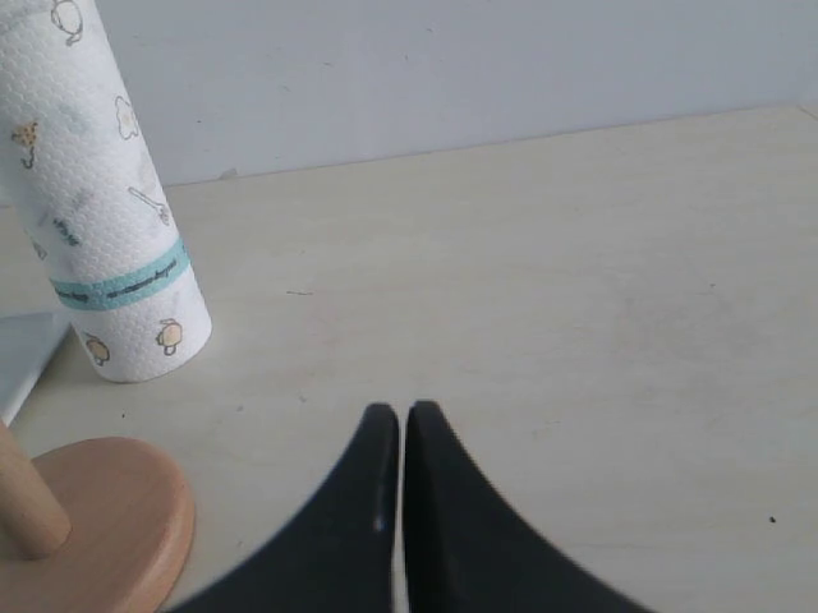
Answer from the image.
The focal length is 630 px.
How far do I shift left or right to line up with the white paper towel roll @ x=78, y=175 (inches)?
7.1 to the left
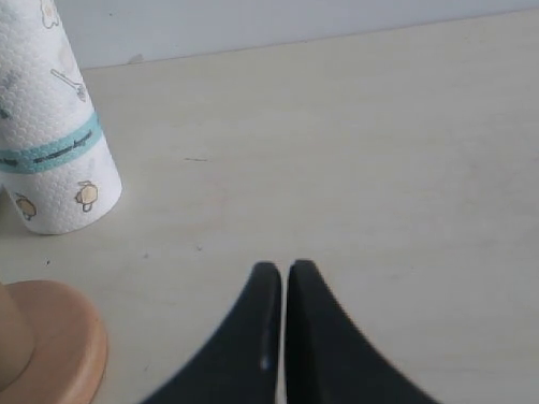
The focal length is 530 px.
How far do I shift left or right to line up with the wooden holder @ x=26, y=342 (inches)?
5.8 to the left
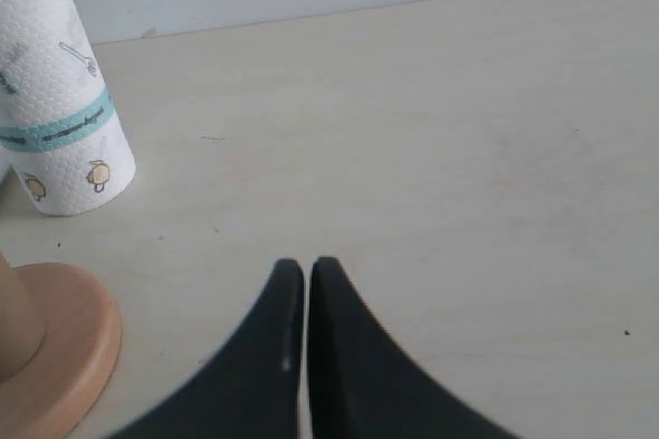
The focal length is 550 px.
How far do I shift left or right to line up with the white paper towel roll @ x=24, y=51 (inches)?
7.1 to the left
